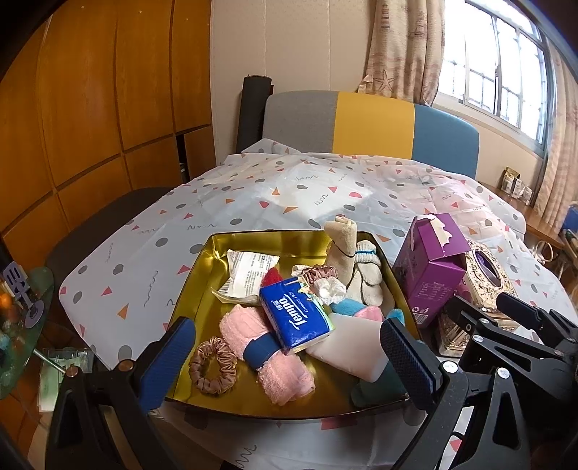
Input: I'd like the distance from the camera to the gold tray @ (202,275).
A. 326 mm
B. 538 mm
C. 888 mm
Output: A. 326 mm
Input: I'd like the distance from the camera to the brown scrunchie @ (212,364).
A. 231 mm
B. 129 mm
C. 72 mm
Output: A. 231 mm
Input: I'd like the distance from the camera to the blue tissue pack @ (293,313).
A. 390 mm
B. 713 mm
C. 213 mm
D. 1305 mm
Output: C. 213 mm
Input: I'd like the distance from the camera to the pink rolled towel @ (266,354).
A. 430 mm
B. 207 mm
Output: B. 207 mm
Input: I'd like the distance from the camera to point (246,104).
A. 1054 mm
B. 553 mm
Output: A. 1054 mm
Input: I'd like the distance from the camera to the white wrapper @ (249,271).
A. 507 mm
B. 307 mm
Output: B. 307 mm
